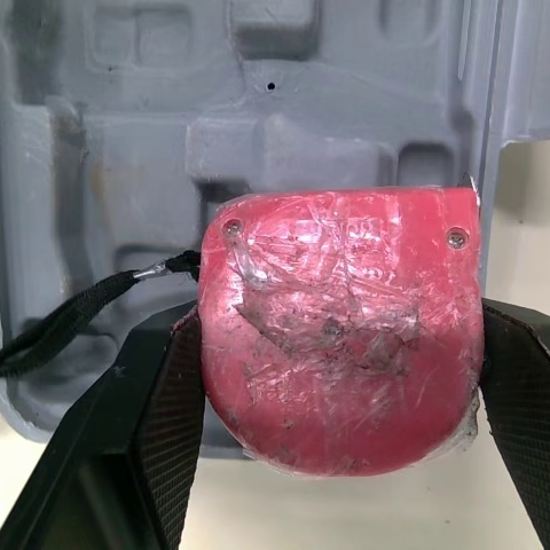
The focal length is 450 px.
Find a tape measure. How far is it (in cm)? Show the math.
Position in the image: (339, 332)
Edge pixels: (335, 192), (346, 476)
Size in pixels = sqrt((346 - 335)^2 + (476 - 192)^2) = 284 px
True size: about 5.4 cm
Distance = focal length * true size / size in pixels = 450 * 5.4 / 284 = 8.6 cm
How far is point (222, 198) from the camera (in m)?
0.113
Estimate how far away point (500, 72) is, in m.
0.097
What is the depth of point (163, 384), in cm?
6.9
